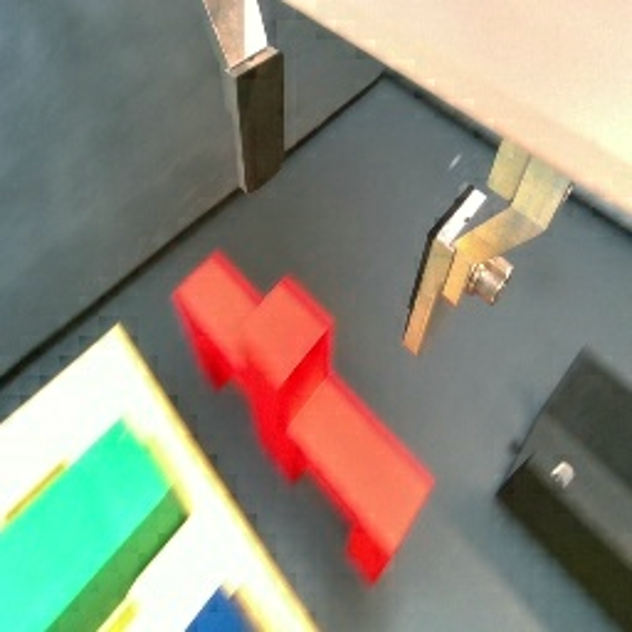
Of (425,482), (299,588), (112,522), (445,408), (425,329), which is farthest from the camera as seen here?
(445,408)

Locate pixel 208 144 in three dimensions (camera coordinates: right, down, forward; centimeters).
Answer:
(-8.7, -11.4, 33.6)

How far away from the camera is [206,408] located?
0.264 m

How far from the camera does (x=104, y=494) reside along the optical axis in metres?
0.159

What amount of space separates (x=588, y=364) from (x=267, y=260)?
23.3 cm

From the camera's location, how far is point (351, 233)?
13.31 inches

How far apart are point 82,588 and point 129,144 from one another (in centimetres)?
24.5

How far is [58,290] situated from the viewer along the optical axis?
0.281 m

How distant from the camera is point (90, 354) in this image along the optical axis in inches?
8.63

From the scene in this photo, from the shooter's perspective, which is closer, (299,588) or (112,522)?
(112,522)

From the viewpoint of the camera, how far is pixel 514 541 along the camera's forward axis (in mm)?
226

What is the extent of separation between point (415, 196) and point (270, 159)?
0.774 ft

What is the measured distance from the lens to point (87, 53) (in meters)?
0.285

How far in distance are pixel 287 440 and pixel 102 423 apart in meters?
0.097

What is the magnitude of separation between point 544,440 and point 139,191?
323mm

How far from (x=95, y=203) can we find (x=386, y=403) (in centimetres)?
24.3

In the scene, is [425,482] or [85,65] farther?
[85,65]

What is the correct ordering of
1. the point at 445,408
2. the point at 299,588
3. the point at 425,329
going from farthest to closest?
1. the point at 445,408
2. the point at 299,588
3. the point at 425,329

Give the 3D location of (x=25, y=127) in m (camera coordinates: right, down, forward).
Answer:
(-0.197, -0.100, 0.267)

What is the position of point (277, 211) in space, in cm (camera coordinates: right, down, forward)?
(-2.8, -7.3, 35.1)

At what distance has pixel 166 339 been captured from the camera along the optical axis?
0.290 metres

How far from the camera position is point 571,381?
245mm
